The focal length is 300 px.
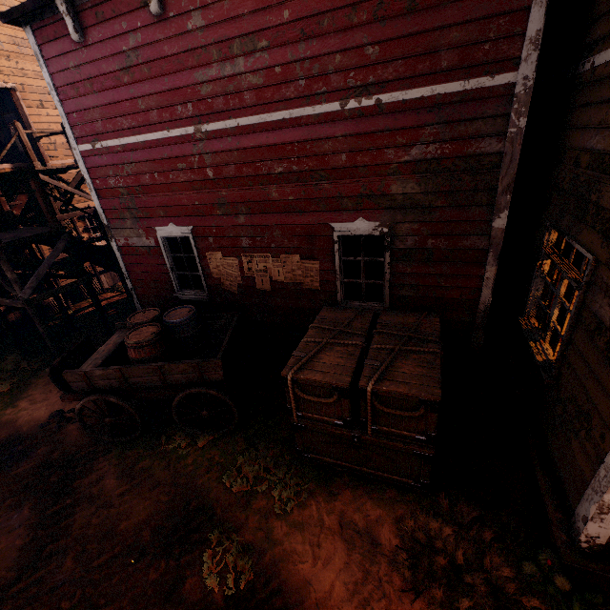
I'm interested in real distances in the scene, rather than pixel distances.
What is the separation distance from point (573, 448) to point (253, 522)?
394 centimetres

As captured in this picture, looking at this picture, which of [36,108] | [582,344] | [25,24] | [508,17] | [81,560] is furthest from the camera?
[36,108]

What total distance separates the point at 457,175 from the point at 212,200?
166 inches

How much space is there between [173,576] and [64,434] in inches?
157

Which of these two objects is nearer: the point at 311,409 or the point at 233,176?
the point at 311,409

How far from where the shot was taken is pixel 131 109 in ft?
18.2

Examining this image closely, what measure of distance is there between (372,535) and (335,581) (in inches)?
27.3

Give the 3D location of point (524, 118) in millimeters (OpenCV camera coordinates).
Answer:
(2690, -2281, 3734)

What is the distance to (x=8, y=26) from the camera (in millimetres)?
9547

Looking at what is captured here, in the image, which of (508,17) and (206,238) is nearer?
(508,17)

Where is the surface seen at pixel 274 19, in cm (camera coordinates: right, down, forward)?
(-41, -390, 416)

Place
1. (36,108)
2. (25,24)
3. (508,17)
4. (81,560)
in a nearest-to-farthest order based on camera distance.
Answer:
(508,17) → (81,560) → (25,24) → (36,108)

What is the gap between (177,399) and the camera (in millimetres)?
5230

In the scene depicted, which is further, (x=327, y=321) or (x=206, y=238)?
(x=206, y=238)

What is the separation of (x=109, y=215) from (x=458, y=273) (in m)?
7.39

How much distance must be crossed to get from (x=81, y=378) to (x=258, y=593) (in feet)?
13.8

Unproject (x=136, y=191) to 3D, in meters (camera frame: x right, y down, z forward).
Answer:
(-3.52, -2.38, 6.38)

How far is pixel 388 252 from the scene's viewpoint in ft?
16.6

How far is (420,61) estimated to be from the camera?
384 centimetres

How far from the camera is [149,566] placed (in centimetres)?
393

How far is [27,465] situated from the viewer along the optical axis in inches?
216

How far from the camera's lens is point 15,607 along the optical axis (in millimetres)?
3695

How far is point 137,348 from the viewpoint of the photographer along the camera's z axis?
5.06 meters
